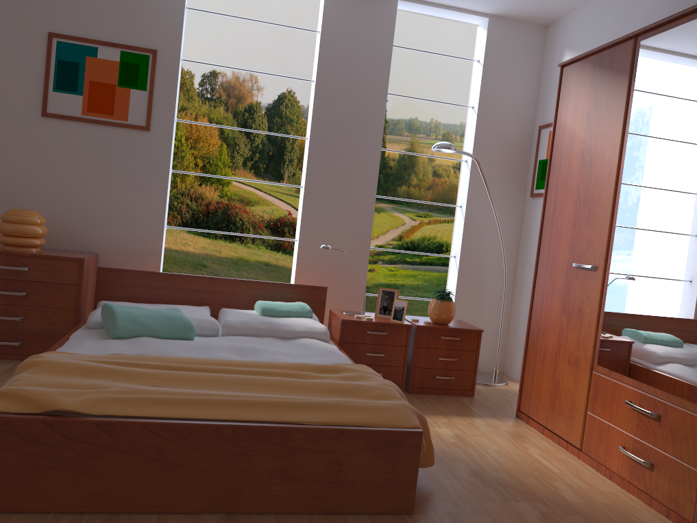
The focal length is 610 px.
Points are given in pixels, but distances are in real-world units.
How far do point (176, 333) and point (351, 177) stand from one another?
1.75 m

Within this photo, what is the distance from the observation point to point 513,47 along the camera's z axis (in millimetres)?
4415

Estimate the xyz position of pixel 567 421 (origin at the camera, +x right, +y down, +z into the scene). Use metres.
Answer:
(1.07, 0.79, 2.99)

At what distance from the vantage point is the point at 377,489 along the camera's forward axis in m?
2.08

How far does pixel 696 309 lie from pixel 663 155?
0.66 metres

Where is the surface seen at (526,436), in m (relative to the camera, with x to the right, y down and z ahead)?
(0.92, 0.90, 3.13)

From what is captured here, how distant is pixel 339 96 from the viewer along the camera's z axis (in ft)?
13.7

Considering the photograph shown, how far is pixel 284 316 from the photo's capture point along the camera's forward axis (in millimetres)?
3582

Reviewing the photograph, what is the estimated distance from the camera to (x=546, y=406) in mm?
3175

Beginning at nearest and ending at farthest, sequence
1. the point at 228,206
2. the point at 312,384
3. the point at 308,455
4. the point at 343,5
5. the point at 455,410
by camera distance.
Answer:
the point at 308,455 < the point at 312,384 < the point at 455,410 < the point at 343,5 < the point at 228,206

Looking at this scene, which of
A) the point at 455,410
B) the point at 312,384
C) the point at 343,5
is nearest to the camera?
the point at 312,384

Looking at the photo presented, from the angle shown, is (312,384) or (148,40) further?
(148,40)

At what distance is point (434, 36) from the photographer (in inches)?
244

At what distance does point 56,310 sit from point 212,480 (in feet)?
6.68

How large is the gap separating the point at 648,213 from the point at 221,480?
2.00m

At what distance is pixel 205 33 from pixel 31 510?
16.6 ft

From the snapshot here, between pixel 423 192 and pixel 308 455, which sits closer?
pixel 308 455

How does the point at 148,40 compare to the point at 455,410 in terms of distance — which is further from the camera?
the point at 148,40

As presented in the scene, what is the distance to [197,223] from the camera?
604cm

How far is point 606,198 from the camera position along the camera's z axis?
285 cm

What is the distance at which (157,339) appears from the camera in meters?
2.95

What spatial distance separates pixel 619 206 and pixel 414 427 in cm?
144

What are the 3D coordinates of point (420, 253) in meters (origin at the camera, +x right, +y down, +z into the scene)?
(0.53, -0.06, 4.47)
